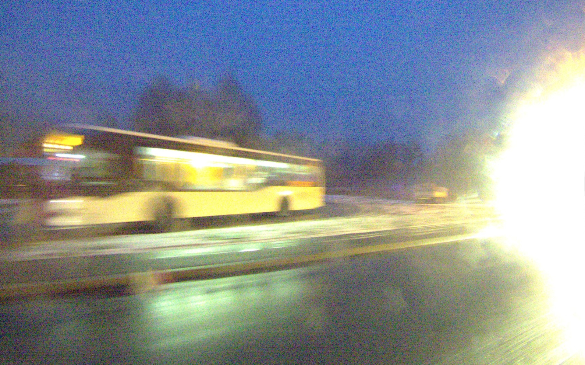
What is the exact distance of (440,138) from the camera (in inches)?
1899

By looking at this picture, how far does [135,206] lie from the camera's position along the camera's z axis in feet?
30.2

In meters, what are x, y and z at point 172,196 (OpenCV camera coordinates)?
(-4.13, 0.39, 10.13)

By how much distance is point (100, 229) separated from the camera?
28.1ft

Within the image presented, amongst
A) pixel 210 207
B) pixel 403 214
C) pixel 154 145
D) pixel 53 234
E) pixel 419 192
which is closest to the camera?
pixel 53 234

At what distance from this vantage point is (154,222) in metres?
9.66

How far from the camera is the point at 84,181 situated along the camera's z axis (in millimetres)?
8168

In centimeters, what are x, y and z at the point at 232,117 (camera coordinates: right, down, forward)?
(-409, -425, 1976)

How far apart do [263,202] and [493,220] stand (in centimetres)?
917

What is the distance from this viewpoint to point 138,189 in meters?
9.25

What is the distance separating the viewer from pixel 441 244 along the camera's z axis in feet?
24.4

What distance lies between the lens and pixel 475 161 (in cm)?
3431

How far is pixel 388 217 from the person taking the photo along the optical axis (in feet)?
37.4

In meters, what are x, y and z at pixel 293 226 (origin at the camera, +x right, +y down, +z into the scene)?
(-0.04, 1.16, 8.60)

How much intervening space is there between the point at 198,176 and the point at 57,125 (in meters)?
4.24

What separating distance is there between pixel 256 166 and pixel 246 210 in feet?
6.36

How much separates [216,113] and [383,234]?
50.1ft

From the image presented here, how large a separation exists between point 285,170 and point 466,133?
2725 centimetres

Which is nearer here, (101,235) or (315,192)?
(101,235)

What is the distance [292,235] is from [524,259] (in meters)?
5.11

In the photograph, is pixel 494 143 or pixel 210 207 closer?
pixel 210 207

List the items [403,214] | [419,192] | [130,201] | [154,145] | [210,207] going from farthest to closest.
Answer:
[419,192], [403,214], [210,207], [154,145], [130,201]
